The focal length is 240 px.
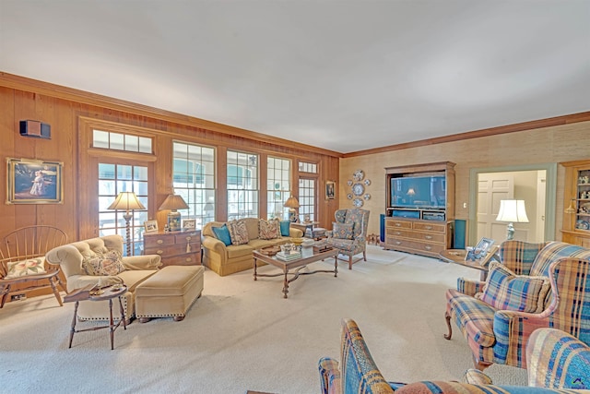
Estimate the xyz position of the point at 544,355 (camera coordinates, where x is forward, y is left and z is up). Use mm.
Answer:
(904, -943, -599)

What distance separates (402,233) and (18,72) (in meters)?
6.97

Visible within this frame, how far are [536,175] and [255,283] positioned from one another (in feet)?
21.7

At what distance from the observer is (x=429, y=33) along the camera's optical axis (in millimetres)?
2051

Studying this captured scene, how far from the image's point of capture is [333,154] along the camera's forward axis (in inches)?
297

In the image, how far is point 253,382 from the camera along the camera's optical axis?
1.77 metres

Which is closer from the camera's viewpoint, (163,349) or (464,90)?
(163,349)

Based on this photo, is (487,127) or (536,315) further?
(487,127)

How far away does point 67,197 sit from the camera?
343 centimetres

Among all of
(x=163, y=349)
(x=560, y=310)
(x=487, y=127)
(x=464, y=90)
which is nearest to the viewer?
(x=560, y=310)

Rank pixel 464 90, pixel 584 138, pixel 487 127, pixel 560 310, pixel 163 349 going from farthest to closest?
pixel 487 127, pixel 584 138, pixel 464 90, pixel 163 349, pixel 560 310

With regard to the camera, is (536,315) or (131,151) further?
(131,151)

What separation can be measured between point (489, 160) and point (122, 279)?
6.69 meters

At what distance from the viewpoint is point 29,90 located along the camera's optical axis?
3023mm

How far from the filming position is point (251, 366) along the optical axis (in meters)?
1.93

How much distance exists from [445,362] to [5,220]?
203 inches

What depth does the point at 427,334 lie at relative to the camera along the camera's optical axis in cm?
238

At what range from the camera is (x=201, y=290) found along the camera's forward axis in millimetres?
3168

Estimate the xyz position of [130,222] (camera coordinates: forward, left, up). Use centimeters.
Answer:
(409, 281, -44)

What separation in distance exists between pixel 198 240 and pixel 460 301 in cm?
391

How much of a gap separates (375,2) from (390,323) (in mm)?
2934

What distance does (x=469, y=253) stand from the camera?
3100mm

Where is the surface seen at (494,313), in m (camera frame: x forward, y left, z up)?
(1.82, -1.52, -0.88)
